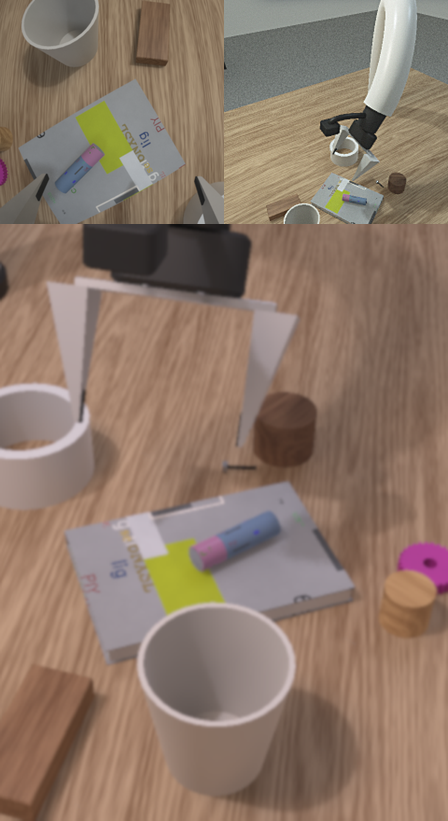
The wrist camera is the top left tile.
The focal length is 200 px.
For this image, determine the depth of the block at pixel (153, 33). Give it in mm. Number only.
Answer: 230
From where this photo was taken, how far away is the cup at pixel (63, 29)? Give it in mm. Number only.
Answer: 245
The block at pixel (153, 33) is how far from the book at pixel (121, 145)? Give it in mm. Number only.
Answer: 141
